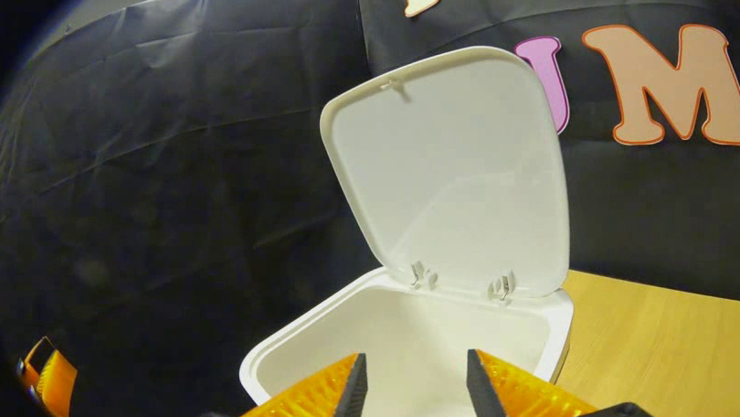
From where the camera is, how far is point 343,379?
0.113 m

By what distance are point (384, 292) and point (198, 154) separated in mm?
893

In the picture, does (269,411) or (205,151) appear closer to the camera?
(269,411)

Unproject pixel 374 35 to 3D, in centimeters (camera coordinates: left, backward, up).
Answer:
(0.7, -101.4, 78.7)

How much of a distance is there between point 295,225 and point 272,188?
0.173 meters

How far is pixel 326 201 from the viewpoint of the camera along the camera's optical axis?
1103 mm

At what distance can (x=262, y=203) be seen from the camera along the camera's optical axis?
1.001 metres

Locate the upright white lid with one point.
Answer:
(449,169)

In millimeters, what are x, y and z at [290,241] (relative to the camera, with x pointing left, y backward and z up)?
(287, -1061, -128)

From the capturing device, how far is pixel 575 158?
0.539 meters

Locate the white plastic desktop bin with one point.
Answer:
(293, 352)

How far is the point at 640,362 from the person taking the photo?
23.7 cm

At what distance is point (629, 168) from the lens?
0.434 meters

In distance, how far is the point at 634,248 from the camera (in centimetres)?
44.7

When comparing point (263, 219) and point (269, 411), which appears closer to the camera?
point (269, 411)

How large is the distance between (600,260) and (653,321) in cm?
24.4

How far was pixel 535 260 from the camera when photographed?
17.3 cm

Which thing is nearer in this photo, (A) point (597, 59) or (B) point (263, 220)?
(A) point (597, 59)

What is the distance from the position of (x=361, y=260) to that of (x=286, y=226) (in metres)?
0.302
